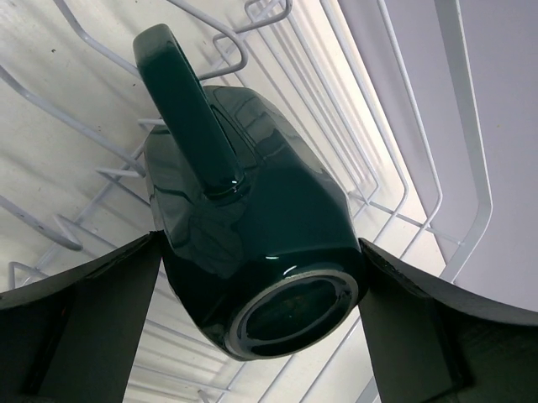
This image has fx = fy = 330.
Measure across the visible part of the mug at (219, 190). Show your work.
True size ≈ 6.4 cm
Endpoints: (152, 210), (319, 162)
Size in the image = sqrt((319 - 152)^2 + (210 - 162)^2) = 174 px
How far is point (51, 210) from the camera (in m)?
0.18
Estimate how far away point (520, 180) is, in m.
0.29
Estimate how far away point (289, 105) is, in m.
0.25
